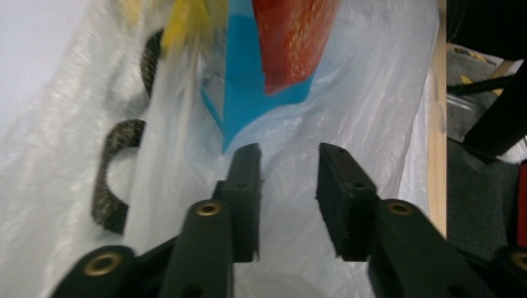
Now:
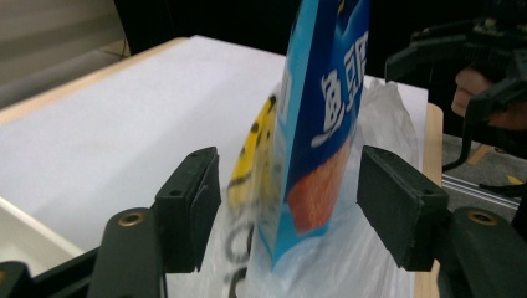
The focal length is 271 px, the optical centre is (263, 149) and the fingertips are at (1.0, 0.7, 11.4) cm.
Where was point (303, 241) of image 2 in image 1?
[273, 111]
